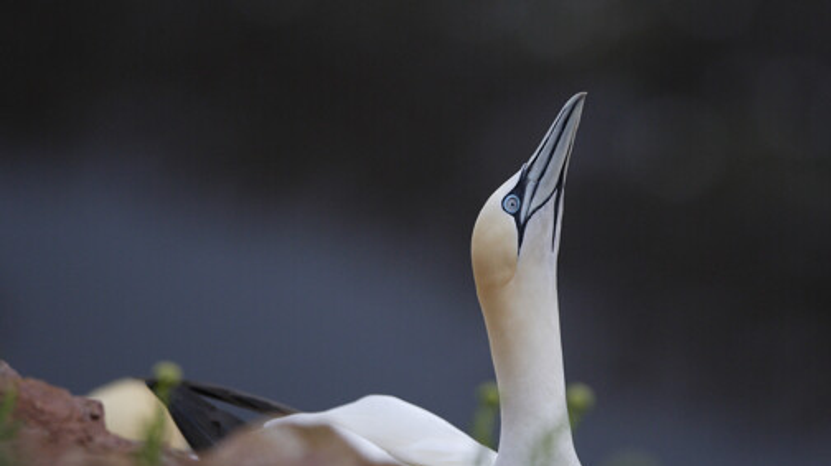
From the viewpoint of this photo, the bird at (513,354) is 1.77 m away.
